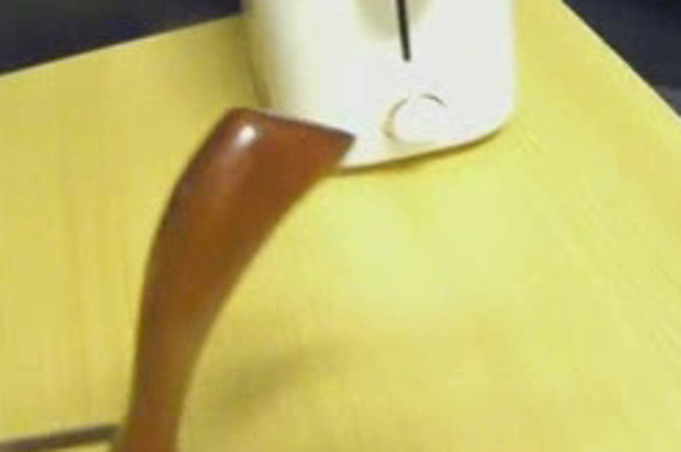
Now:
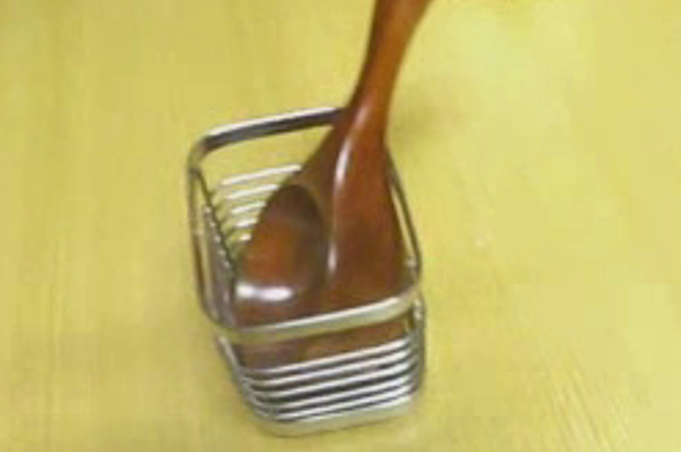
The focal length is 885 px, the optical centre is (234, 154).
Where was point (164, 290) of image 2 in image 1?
out of view
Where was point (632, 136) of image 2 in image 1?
[564, 367]
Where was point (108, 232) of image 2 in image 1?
out of view
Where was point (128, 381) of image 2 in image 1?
out of view
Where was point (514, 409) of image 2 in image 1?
out of view
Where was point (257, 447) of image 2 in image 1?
out of view
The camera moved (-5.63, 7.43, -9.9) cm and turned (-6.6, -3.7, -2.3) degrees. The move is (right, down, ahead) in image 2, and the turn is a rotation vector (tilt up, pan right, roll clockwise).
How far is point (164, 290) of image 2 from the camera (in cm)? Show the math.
Same point in image 1: out of view, so can't triangulate
Depth by eye ≈ 41.4 cm
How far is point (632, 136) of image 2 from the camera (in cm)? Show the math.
Same point in image 1: (564, 367)
Lens distortion: too large to triangulate
Depth by eye ≈ 42.2 cm
